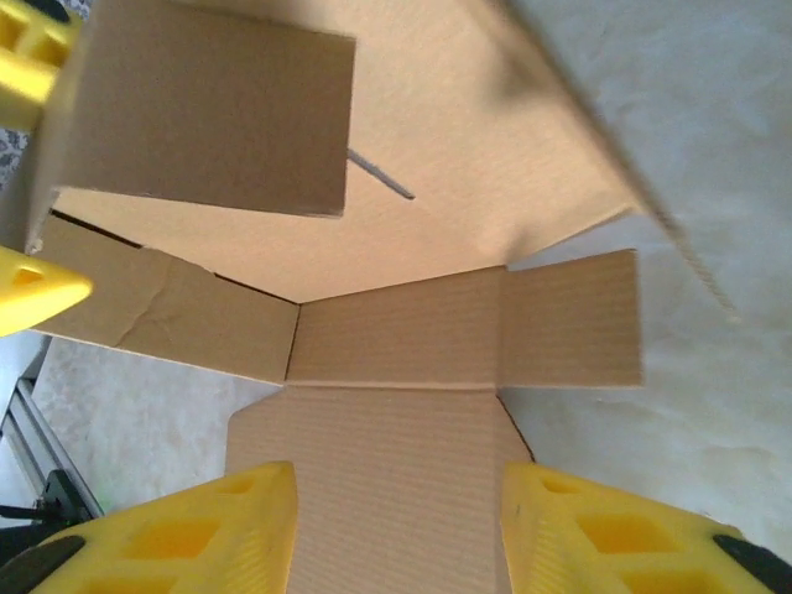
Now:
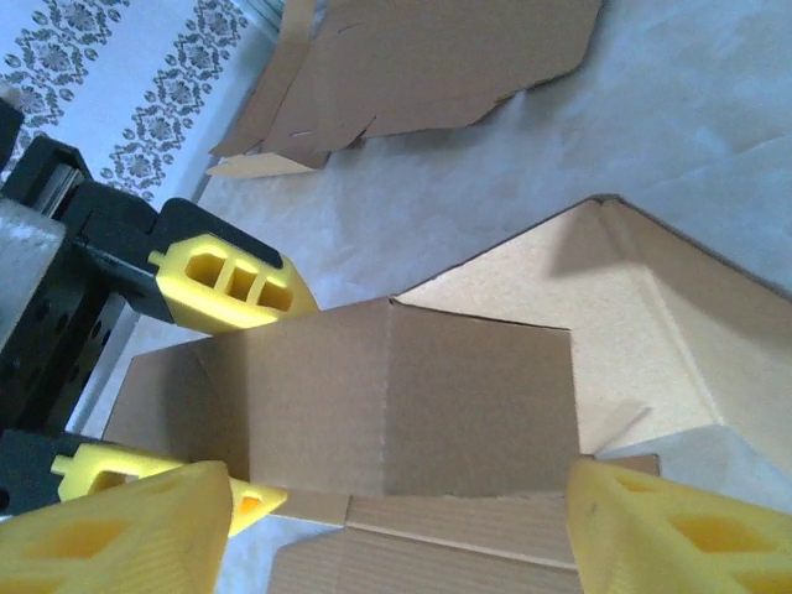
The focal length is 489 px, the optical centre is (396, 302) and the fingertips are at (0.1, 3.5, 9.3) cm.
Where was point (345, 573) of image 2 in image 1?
[290, 429]
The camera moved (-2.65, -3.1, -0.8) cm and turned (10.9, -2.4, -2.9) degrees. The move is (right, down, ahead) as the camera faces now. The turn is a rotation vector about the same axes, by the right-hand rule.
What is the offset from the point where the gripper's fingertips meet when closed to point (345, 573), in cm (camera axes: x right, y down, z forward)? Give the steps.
Same point in image 1: (290, 429)
Lens distortion: small
Corrected for the turn = (290, 429) rotated by (-10.9, 2.4, 2.9) degrees = (296, 528)
Shift in x = 296 - 345 = -49 px
Pixels from centre = 296 - 396 = -100 px
Depth = (focal length * move right - pixels from centre * move ahead) / shift = (489 * (-2.65) - (-100) * (-0.8)) / (-49) = (-1295.85 - 80) / (-49) = -1375.85 / (-49) = 28.1 cm
Right of the camera ≈ -2.9 cm
Down from the camera ≈ 15.7 cm
From the fingertips = (right, down, depth) - fingertips = (-2.9, 15.7, 28.1) - (0.1, 3.5, 9.3) = (-3.0, 12.2, 18.8) cm
Would the fingertips close on that exact spot? no
